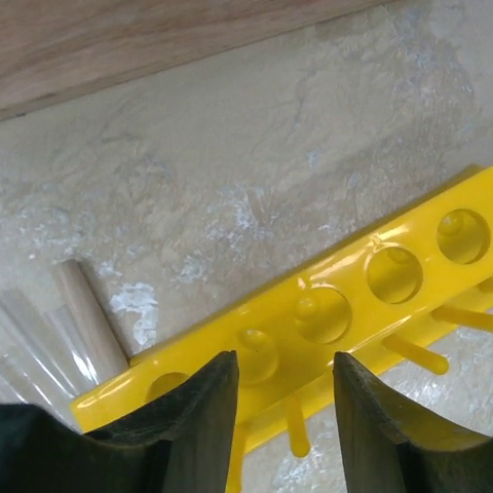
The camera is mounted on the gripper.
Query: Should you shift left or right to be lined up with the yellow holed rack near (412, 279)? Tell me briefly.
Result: Relative to my fingers, the yellow holed rack near (412, 279) is on my right.
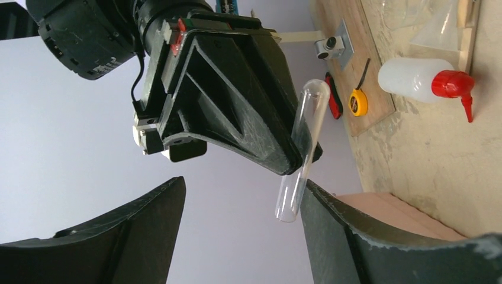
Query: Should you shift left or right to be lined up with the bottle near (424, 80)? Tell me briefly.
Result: Relative to my fingers, the bottle near (424, 80) is on my right.
